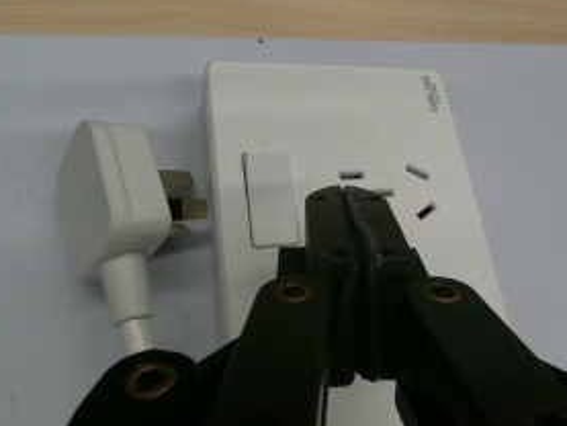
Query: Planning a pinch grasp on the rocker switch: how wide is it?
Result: 0.015 meters
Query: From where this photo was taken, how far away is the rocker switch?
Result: 0.131 meters
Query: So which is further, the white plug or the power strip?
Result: the power strip
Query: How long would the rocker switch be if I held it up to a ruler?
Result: 0.029 meters
